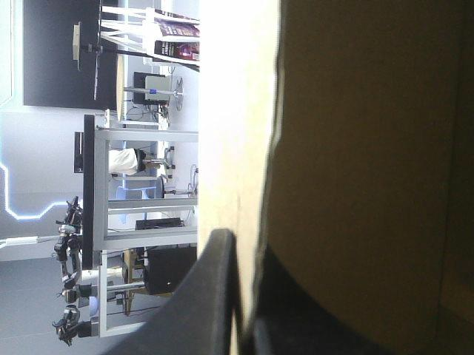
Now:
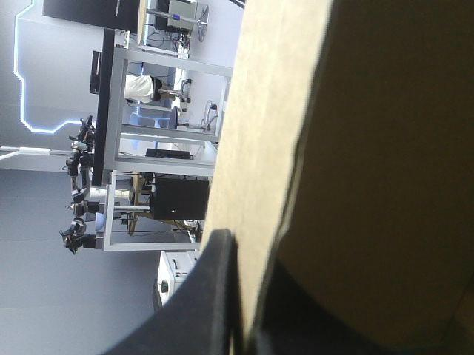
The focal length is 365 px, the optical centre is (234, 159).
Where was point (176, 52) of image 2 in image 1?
[156, 122]
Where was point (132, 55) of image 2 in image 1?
[113, 135]
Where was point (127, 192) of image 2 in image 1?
[119, 269]
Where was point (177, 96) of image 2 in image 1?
[161, 164]
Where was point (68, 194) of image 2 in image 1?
[58, 280]
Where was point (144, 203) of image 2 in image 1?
[138, 278]
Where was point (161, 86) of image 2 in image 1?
[144, 156]
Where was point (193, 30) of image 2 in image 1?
[170, 101]
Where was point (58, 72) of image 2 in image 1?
[42, 157]
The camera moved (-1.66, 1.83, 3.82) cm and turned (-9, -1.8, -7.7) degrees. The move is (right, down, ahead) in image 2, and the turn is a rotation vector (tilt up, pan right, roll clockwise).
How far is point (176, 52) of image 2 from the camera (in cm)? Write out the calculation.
Same point in image 1: (156, 122)
Lens distortion: small
Corrected for the turn = (156, 122) rotated by (9, 1.8, 7.7) degrees = (175, 53)
Disparity in x = 175 - 176 = -1 px, too small to triangulate
Estimated depth ≈ 522.2 cm
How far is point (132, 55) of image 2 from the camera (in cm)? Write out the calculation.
Same point in image 1: (113, 135)
Lens distortion: small
Corrected for the turn = (113, 135) rotated by (9, 1.8, 7.7) degrees = (131, 61)
Disparity in y = 61 - 55 = 6 px, too small to triangulate
Estimated depth ≈ 166.7 cm
